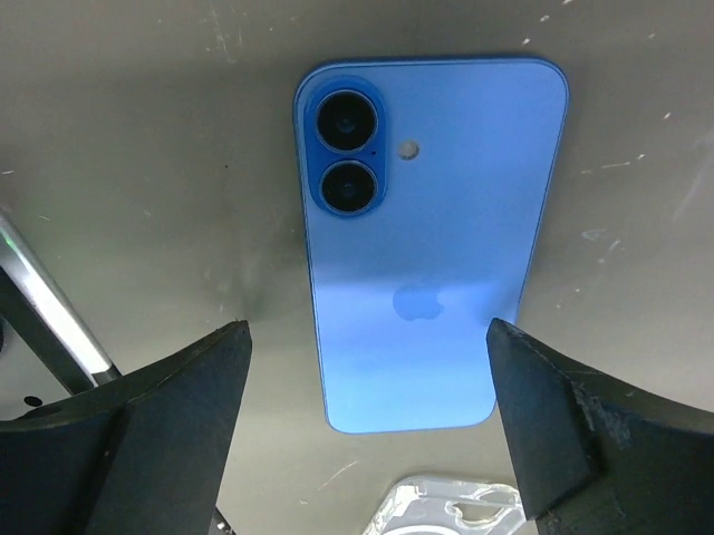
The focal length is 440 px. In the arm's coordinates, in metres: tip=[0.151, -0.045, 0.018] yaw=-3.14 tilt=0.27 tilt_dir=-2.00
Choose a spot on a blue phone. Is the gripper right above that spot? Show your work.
Blue phone: at (427, 155)
Spot straight below the gripper: (364, 320)
Error right in the picture ~ 0.019 m
Error up in the picture ~ 0.058 m
Picture right, in the arm's axes = (cos(yaw), sin(yaw)) = (cos(-3.14), sin(-3.14)) = (-1.000, -0.002)
Picture up, in the arm's axes = (-sin(yaw), cos(yaw)) = (0.002, -1.000)
Move = error right * picture right + error up * picture up = 0.019 * (-1.000, -0.002) + 0.058 * (0.002, -1.000) = (-0.019, -0.058) m
Goal = tip + move = (0.151, -0.045) + (-0.019, -0.058) = (0.132, -0.103) m
Length of the move = sqrt((-0.019)**2 + (-0.058)**2) = 0.061 m
Lined up (within 0.02 m)? 0.061 >= 0.02, so no
